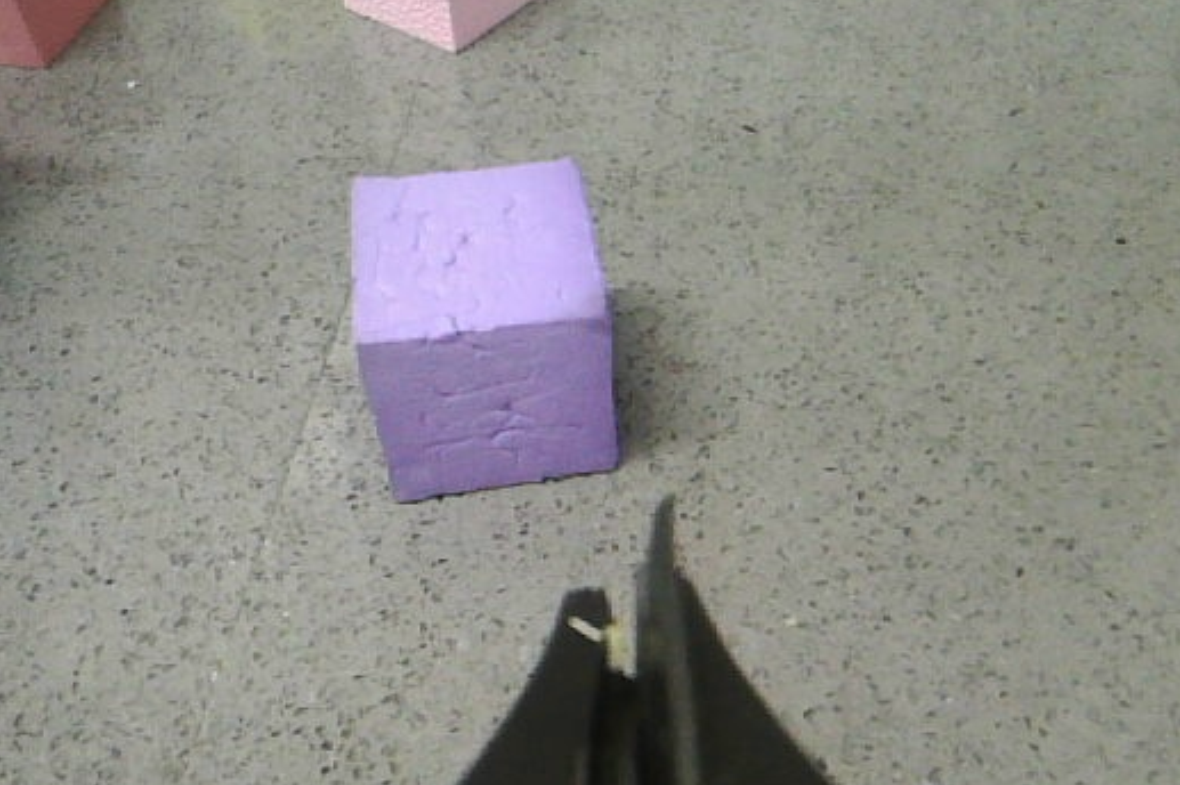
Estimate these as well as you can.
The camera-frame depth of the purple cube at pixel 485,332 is 25.4 cm.
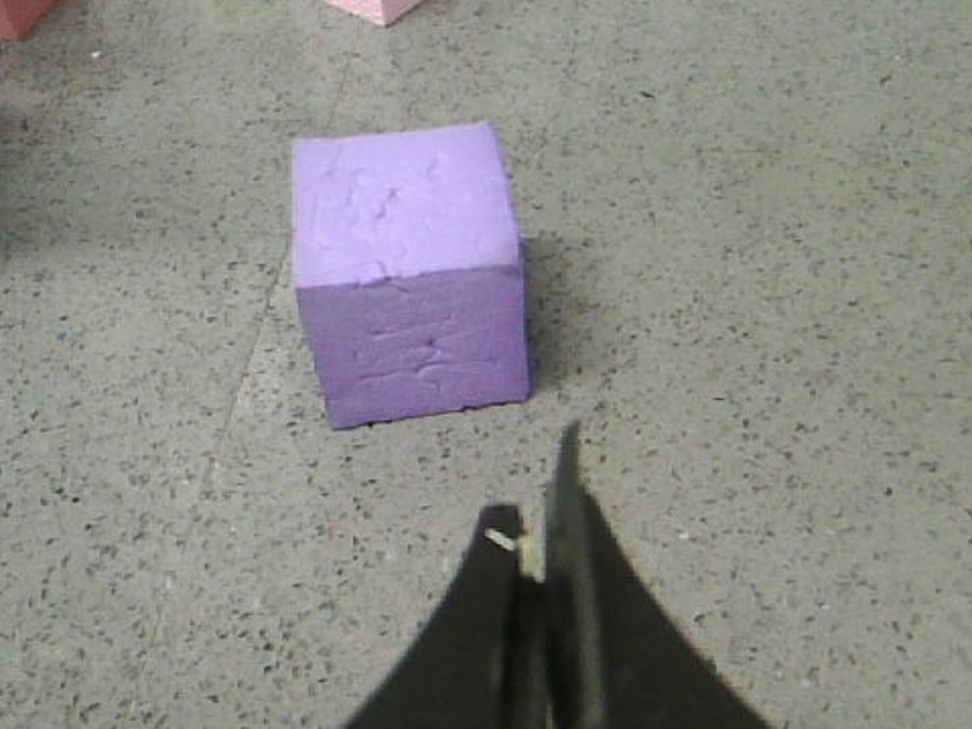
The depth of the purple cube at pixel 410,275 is 25.2 cm.
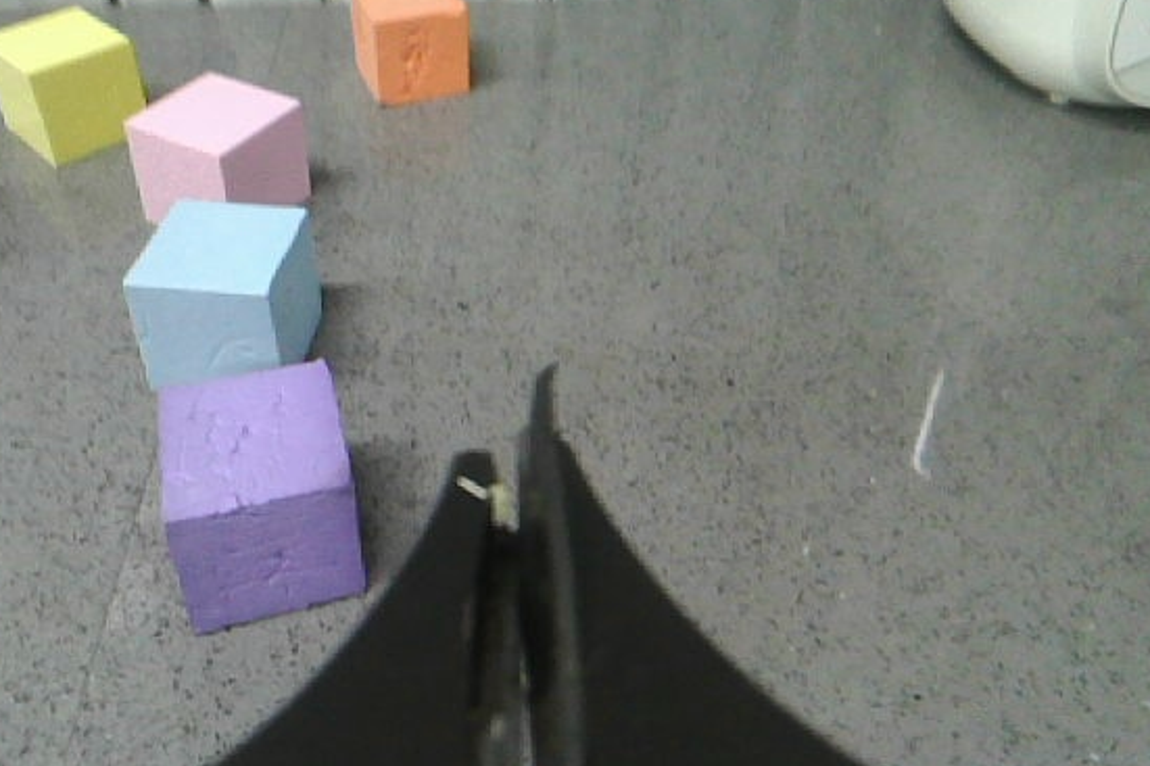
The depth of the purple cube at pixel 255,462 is 33.3 cm.
